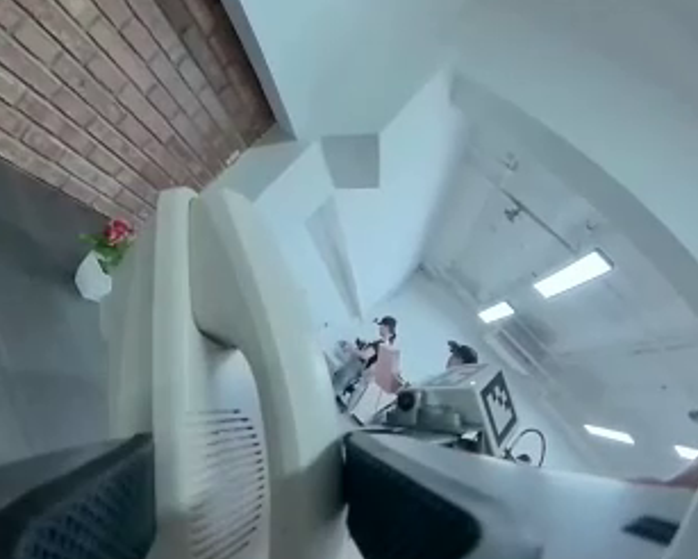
Operator: distance camera the surface at (364,28)
A: 48 centimeters
B: 104 centimeters
Robot: B
Operator: distance camera the surface at (3,491)
A: 2 centimeters
B: 1 centimeter
C: 4 centimeters
D: 8 centimeters
Robot: C
Operator: distance camera the surface at (160,117)
A: 82 centimeters
B: 43 centimeters
Robot: A
